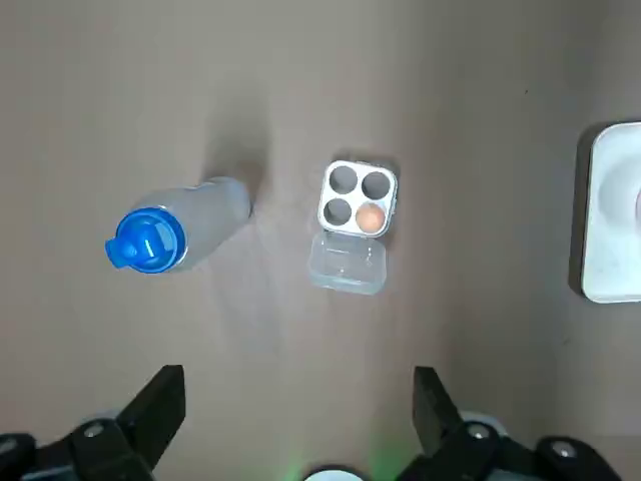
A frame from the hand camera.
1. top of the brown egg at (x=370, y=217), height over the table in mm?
49
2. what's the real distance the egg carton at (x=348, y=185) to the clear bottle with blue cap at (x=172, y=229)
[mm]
280
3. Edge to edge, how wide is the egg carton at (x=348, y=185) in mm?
109
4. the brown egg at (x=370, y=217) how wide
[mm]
40
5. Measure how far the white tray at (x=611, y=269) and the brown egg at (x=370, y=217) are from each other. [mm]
384
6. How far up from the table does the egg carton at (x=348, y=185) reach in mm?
33
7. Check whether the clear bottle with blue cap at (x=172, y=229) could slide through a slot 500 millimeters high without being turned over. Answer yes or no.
Yes.
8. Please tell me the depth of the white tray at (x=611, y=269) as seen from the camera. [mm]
588
